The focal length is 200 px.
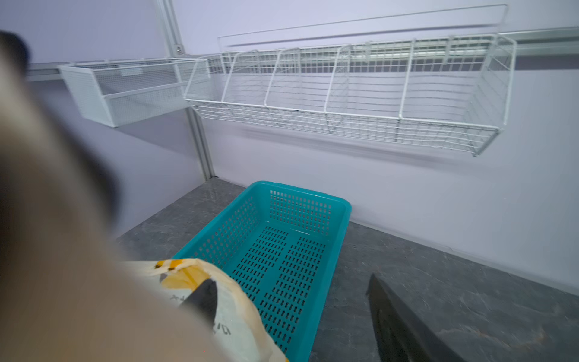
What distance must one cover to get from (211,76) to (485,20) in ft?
1.975

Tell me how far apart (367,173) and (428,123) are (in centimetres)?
26.1

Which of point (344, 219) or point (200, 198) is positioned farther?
point (200, 198)

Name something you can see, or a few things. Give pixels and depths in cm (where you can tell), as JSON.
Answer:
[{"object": "teal basket", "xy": [341, 216], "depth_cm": 45.1}, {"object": "mesh box", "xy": [125, 90]}, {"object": "wire rack", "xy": [344, 103]}]

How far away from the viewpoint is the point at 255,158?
2.230 feet

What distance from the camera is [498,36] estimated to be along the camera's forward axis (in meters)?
0.286

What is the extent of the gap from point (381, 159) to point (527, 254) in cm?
33.6

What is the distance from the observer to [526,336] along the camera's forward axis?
1.068ft

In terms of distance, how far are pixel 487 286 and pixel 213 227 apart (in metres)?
0.552

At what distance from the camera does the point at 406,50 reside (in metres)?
0.353

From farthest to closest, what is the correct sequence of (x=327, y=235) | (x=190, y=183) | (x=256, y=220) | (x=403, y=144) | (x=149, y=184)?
(x=190, y=183), (x=149, y=184), (x=256, y=220), (x=327, y=235), (x=403, y=144)

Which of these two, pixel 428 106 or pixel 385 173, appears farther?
pixel 385 173

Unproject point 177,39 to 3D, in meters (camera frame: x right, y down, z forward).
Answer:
(-0.345, -0.378, 0.606)

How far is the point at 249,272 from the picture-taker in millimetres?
440

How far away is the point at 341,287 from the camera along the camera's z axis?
16.00 inches

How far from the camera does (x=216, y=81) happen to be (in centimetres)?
60.2

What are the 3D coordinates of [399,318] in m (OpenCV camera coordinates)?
(0.036, 0.046, 0.069)

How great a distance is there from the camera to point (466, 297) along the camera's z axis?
14.91 inches
